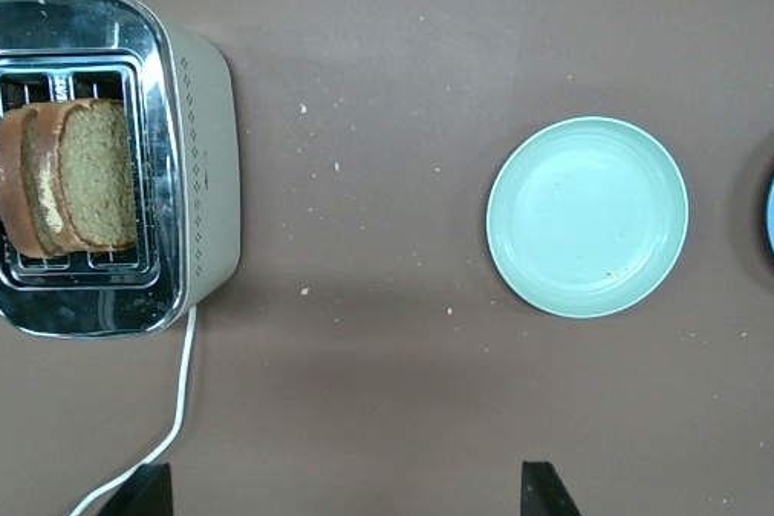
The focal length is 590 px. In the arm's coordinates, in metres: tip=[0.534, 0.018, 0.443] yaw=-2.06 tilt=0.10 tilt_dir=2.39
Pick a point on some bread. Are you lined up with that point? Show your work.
Bread: at (63, 170)
Spot straight below the gripper: (387, 227)
Offset right in the picture ≈ -0.202 m
Offset up in the picture ≈ 0.075 m
Picture right, in the arm's axes = (cos(yaw), sin(yaw)) = (cos(-2.06), sin(-2.06)) = (-0.470, -0.883)
Picture up, in the arm's axes = (-sin(yaw), cos(yaw)) = (0.883, -0.470)
Move = offset right * picture right + offset up * picture up = -0.202 * (-0.470, -0.883) + 0.075 * (0.883, -0.470) = (0.161, 0.143) m
Target = tip + move = (0.534, 0.018) + (0.161, 0.143) = (0.695, 0.161) m
Length of the move = sqrt(0.161^2 + 0.143^2) = 0.215 m
Lined up (within 0.02 m)? 0.215 >= 0.02, so no
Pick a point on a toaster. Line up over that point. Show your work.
Toaster: at (52, 43)
Spot straight below the gripper: (387, 227)
Offset right in the picture ≈ -0.223 m
Offset up in the picture ≈ 0.160 m
Picture right, in the arm's axes = (cos(yaw), sin(yaw)) = (cos(-2.06), sin(-2.06)) = (-0.470, -0.883)
Picture up, in the arm's axes = (-sin(yaw), cos(yaw)) = (0.883, -0.470)
Move = offset right * picture right + offset up * picture up = -0.223 * (-0.470, -0.883) + 0.160 * (0.883, -0.470) = (0.246, 0.122) m
Target = tip + move = (0.534, 0.018) + (0.246, 0.122) = (0.780, 0.140) m
Length of the move = sqrt(0.246^2 + 0.122^2) = 0.275 m
Lined up before the move (within 0.02 m)? 0.275 >= 0.02, so no
